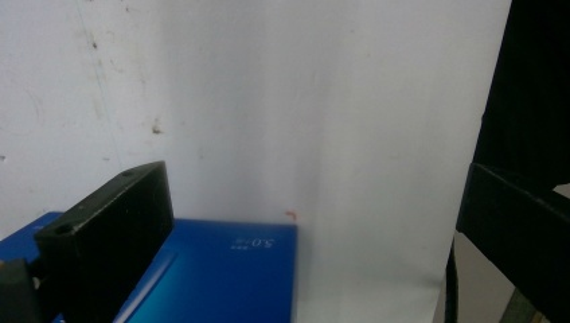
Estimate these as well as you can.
A string stretched from pixel <180, 82> to the blue box seen at <222, 276> would measure 0.149 m.
Straight-line distance, pixel <230, 151> to pixel <231, 159>: 0.007 m.
Pixel <440, 74> lies at a distance from pixel <10, 147> of about 0.365 m.
Seen from the camera, the blue box seen at <222, 276> lies at a depth of 0.209 m.
Measured from the camera, the farther of pixel <180, 82> and pixel <10, 147> is pixel <10, 147>.
Pixel <211, 257> and pixel <309, 273> sit about 0.107 m from each other.
Pixel <230, 151> sits 0.243 m from the camera.
Between pixel <309, 273> and pixel <231, 159>, the one that lies farther from the camera is pixel <309, 273>.
